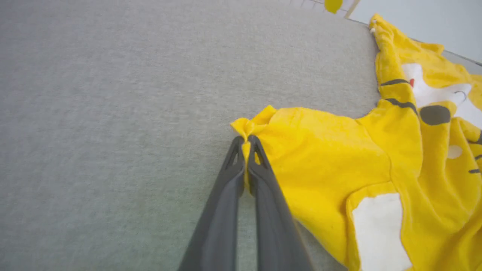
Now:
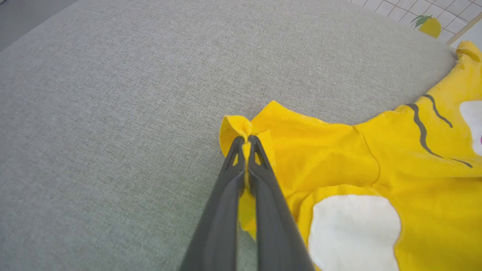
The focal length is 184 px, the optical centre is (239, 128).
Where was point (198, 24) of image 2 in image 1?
[50, 67]
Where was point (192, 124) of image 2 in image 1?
[59, 214]
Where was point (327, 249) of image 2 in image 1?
out of view
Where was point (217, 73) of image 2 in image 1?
[81, 133]
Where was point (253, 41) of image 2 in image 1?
[126, 74]
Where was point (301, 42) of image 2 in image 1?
[185, 60]
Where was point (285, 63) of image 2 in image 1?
[168, 93]
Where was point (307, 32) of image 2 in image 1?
[192, 44]
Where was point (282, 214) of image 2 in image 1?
on the gripper
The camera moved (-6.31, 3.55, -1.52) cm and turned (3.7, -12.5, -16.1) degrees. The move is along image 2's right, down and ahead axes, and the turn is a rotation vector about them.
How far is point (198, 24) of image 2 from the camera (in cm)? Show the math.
Match in image 1: (50, 67)
Lens distortion: too large to triangulate
Depth by eye ≈ 20.3 cm
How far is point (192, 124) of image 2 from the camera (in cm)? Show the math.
Match in image 1: (59, 214)
Lens distortion: too large to triangulate
Depth by eye ≈ 14.7 cm
